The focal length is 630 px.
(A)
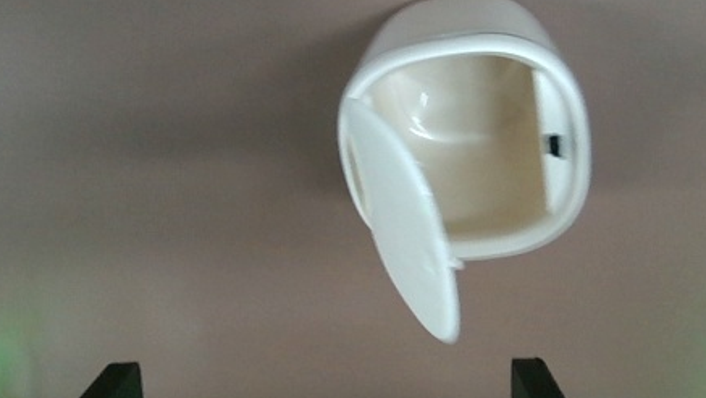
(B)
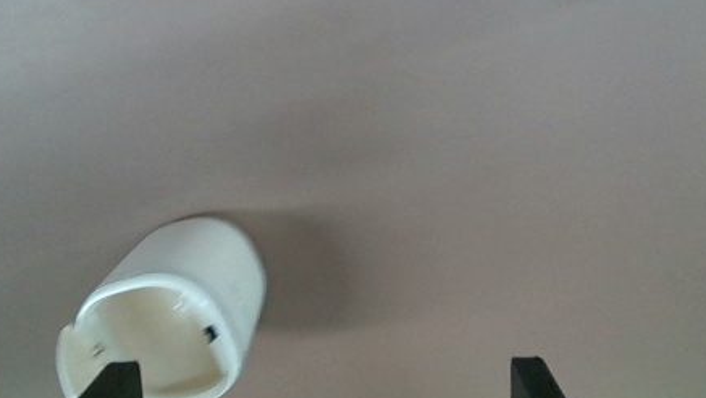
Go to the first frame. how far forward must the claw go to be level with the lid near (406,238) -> Approx. 19.2 centimetres.
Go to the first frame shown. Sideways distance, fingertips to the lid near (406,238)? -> Right: 2.8 centimetres.
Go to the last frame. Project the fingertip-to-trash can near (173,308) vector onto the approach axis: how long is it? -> Approx. 37.7 centimetres.
